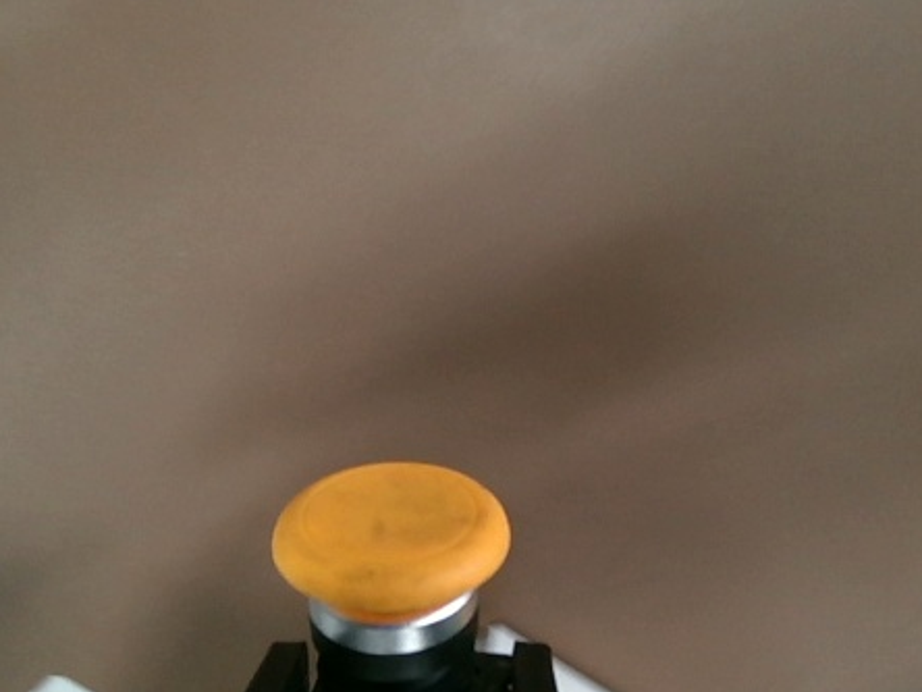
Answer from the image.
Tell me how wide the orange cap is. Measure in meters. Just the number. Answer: 0.038
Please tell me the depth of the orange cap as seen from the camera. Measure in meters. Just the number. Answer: 0.130
